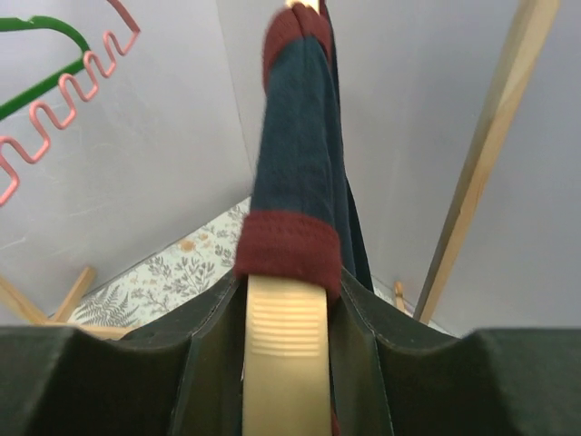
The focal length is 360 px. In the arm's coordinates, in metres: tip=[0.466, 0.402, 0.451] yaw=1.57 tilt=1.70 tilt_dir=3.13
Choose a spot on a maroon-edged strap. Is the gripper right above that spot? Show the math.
Maroon-edged strap: pixel (295, 163)
Going straight down, the gripper lands at: (287, 267)
Error right in the picture ≈ 0.008 m
Error up in the picture ≈ -0.015 m, after correcting for the viewing angle (in raw pixels, the point is above the landing spot)
Picture right, in the arm's axes = (cos(yaw), sin(yaw)) = (cos(1.57), sin(1.57)) = (0.001, 1.000)
Picture up, in the arm's axes = (-sin(yaw), cos(yaw)) = (-1.000, 0.001)
Move = error right × picture right + error up × picture up = 0.008 × (0.001, 1.000) + (-0.015) × (-1.000, 0.001) = (0.015, 0.008) m
Goal = tip + move = (0.466, 0.402) + (0.015, 0.008) = (0.481, 0.410) m
Length of the move = √(0.015² + 0.008²) = 0.017 m
Lined up (within 0.02 m)? 0.017 < 0.02, so yes
